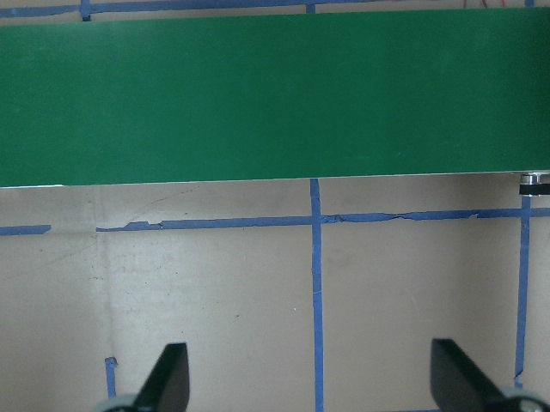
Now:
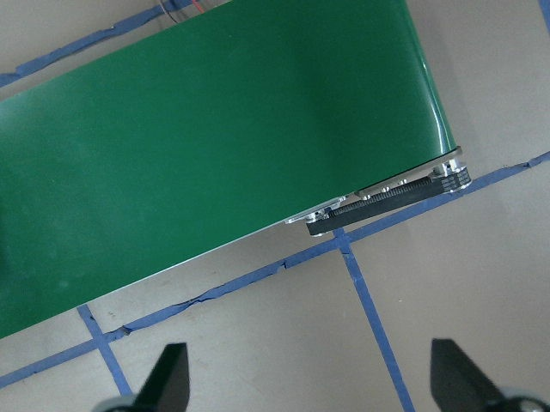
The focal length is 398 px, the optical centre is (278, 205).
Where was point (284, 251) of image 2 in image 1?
[481, 204]
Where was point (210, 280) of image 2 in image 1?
[417, 204]
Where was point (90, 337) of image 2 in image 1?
[310, 214]
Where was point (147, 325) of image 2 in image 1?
[356, 221]
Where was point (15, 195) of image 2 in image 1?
[354, 80]
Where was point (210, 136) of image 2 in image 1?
[505, 92]
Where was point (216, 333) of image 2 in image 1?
[404, 247]
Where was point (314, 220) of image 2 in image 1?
[533, 183]
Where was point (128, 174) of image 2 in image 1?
[438, 97]
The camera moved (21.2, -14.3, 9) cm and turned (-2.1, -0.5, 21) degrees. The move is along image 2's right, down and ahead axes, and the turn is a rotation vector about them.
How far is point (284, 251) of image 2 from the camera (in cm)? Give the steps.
Same point in image 1: (481, 204)
Lens distortion: small
Corrected for the turn = (481, 204) rotated by (2.1, 0.5, -21) degrees = (470, 116)
Disparity in x = 470 − 284 = 186 px
Pixels from centre = 470 − 278 = 192 px
Depth = (focal length × move right − pixels from centre × move ahead) ÷ disparity = (398 × 21.2 − 192 × 9) ÷ 186 = (8437.6 − 1728) ÷ 186 = 6709.6 ÷ 186 = 36.1 cm
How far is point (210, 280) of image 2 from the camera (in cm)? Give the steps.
Same point in image 1: (417, 204)
Lens distortion: small
Corrected for the turn = (417, 204) rotated by (2.1, 0.5, -21) degrees = (409, 139)
Disparity in x = 409 − 210 = 199 px
Pixels from centre = 409 − 278 = 131 px
Depth = (focal length × move right − pixels from centre × move ahead) ÷ disparity = (398 × 21.2 − 131 × 9) ÷ 199 = (8437.6 − 1179) ÷ 199 = 7258.6 ÷ 199 = 36.5 cm
